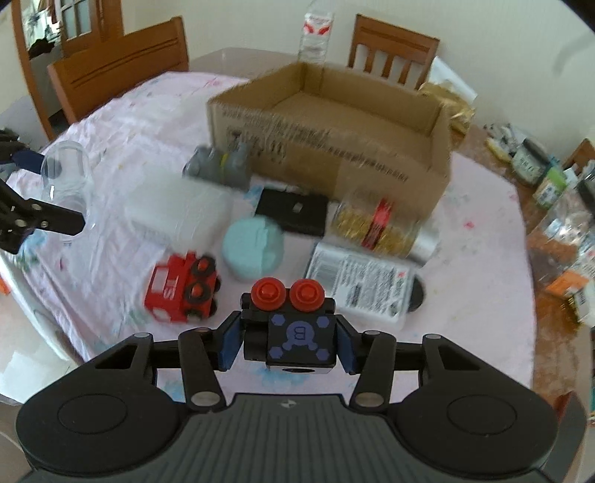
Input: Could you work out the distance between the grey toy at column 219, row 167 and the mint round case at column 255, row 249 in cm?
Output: 10.1 cm
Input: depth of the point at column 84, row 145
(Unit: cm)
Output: 31.7 cm
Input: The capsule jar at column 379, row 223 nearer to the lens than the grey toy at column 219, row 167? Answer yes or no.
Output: yes
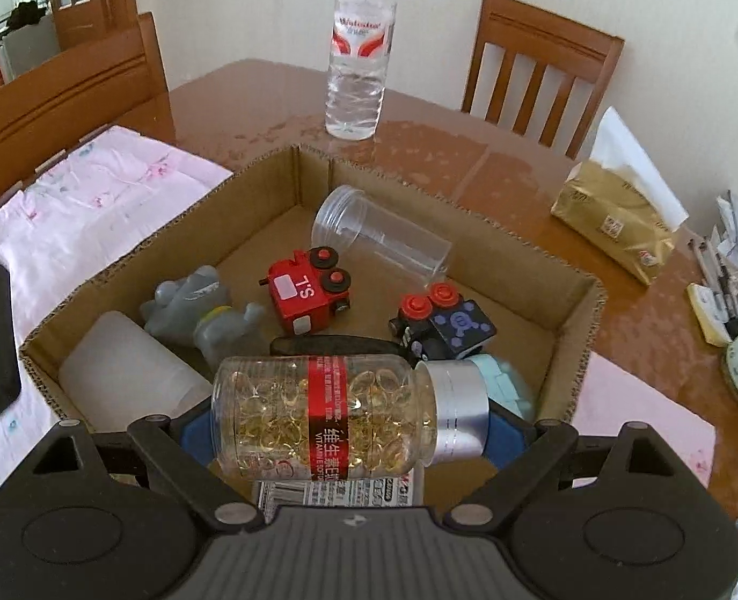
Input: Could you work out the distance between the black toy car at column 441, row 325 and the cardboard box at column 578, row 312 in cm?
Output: 9.8 cm
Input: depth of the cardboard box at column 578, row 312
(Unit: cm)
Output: 24.2 cm
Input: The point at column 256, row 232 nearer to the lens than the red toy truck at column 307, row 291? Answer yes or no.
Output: no
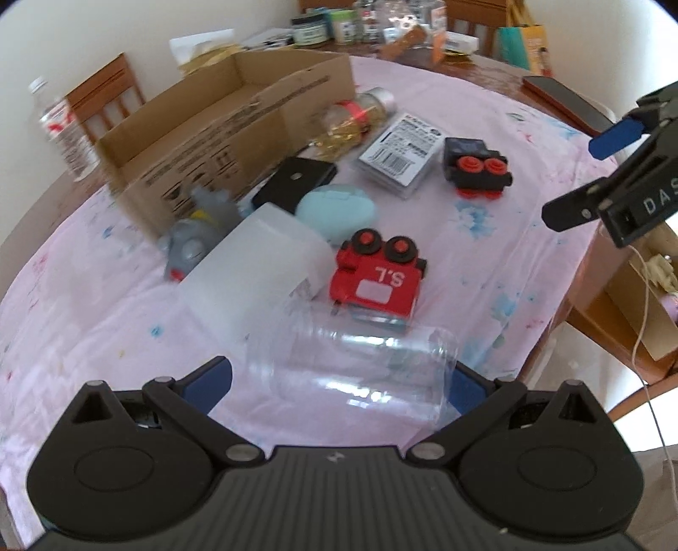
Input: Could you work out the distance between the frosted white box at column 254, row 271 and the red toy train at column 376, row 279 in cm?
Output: 6.7 cm
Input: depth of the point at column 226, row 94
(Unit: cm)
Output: 40.6 cm
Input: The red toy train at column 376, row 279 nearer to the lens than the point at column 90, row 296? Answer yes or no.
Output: yes
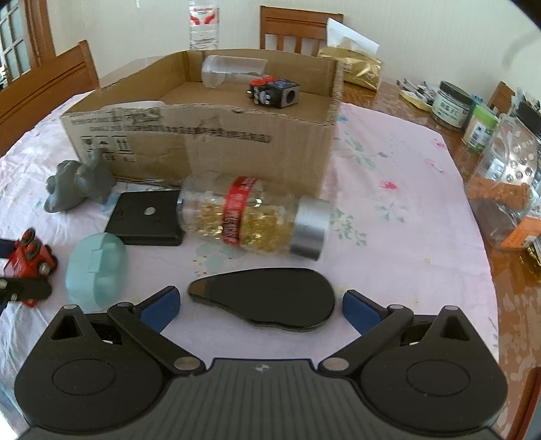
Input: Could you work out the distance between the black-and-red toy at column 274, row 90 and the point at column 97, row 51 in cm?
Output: 174.0 cm
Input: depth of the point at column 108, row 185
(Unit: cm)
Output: 19.6 cm
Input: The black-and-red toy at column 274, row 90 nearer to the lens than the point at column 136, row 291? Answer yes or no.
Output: no
